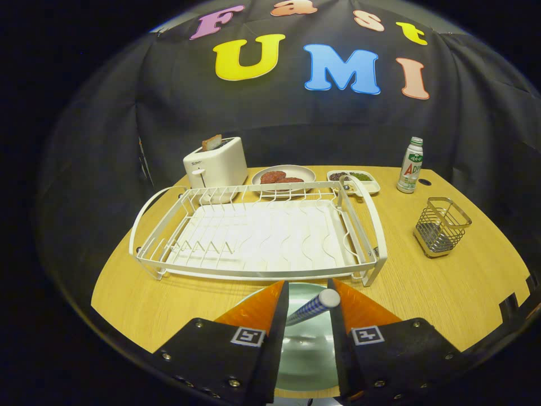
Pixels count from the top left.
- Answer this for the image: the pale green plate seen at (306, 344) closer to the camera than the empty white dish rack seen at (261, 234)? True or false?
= true
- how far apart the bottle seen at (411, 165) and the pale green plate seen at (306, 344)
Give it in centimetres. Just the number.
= 56.5
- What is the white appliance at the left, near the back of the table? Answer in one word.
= Toaster
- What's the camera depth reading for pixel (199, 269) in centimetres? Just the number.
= 23.9
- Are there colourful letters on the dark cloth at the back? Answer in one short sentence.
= Yes, there are colourful letters on the dark cloth.
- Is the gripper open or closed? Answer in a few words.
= Partly open
